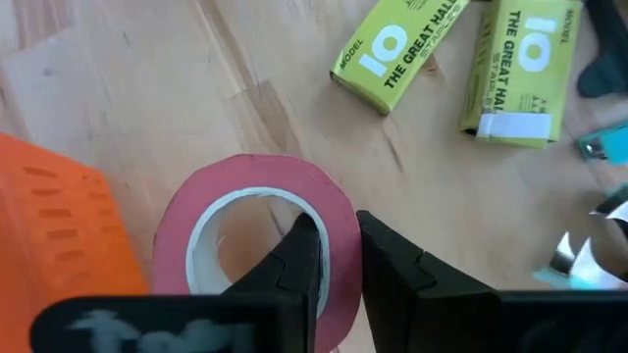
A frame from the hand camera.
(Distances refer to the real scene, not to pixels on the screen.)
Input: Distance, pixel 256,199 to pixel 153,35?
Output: 9 cm
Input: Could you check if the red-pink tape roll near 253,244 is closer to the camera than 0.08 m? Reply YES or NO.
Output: NO
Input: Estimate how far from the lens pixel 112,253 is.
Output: 12 cm
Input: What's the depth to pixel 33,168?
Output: 10 cm
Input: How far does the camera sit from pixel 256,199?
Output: 13 cm
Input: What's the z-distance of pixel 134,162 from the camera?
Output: 14 cm
